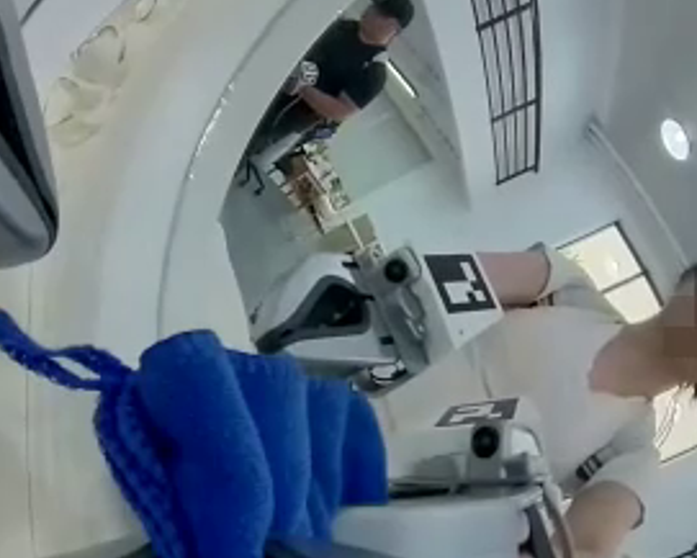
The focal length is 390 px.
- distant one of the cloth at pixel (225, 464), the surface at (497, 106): the surface at (497, 106)
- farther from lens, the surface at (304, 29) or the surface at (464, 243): the surface at (464, 243)
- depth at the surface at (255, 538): 7.5 centimetres
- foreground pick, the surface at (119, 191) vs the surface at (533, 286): the surface at (119, 191)
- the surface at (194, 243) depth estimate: 19.0 centimetres
